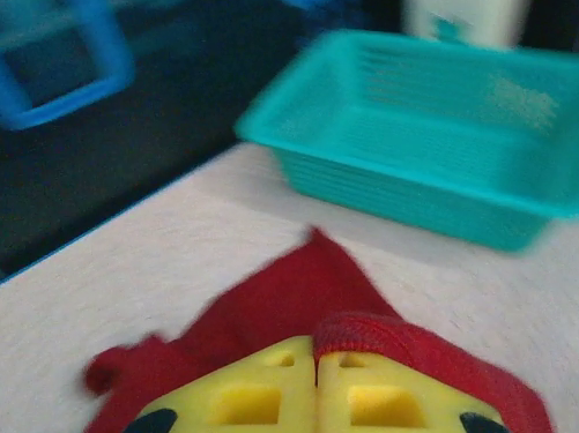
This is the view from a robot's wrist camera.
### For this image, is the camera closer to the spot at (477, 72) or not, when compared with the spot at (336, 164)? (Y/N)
N

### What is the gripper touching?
A red cloth

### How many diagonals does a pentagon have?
A pentagon has five diagonals.

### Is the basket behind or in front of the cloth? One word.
Behind

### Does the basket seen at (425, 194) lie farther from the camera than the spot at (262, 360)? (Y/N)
Y

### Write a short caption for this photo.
A yellow gripper meets a crumpled red cloth on a pale surface, with an empty teal basket behind it.

